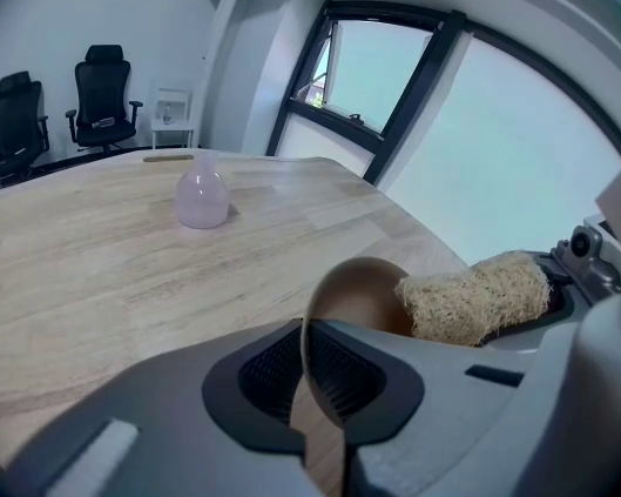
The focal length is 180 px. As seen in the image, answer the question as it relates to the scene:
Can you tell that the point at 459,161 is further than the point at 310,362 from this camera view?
Yes

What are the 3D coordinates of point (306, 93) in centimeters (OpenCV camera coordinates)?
(-2.6, -128.0, 115.8)

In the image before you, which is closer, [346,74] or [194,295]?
[194,295]

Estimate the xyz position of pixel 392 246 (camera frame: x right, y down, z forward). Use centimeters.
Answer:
(19.2, -0.4, 39.2)

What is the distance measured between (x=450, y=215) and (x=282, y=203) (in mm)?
920

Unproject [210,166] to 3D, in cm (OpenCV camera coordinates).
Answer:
(-12.5, -10.1, 19.0)

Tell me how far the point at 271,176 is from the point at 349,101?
1.24m

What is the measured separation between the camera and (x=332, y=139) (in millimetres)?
1072

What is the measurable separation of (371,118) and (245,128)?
37.16 inches

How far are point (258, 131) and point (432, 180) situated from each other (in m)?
1.29

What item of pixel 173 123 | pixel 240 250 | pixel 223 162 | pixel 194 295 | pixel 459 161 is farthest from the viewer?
pixel 173 123

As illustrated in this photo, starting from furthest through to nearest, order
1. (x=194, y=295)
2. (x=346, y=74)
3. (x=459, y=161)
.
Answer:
(x=346, y=74), (x=459, y=161), (x=194, y=295)

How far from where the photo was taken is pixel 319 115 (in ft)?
3.41

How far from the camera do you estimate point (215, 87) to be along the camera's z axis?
1.23 metres

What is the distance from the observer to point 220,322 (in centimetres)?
15.3

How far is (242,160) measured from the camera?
16.38 inches

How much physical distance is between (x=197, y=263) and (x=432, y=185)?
41.79 inches

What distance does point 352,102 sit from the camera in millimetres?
1084

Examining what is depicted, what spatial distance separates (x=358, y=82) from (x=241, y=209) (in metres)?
1.42

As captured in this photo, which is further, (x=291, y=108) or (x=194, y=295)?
(x=291, y=108)

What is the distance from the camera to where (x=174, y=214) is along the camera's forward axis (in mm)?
214

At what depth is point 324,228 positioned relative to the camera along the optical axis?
13.06 inches

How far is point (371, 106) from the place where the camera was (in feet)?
3.29
